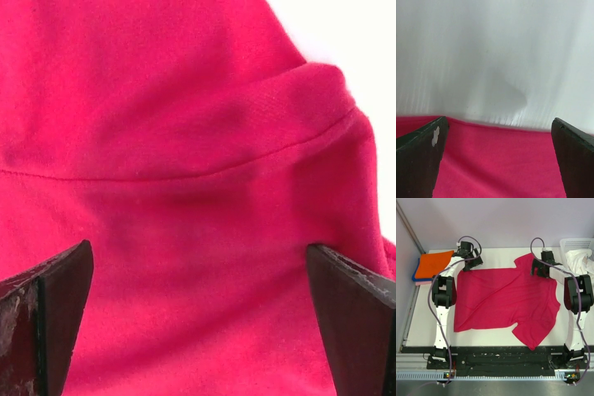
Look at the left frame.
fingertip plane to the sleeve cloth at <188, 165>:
2.7 centimeters
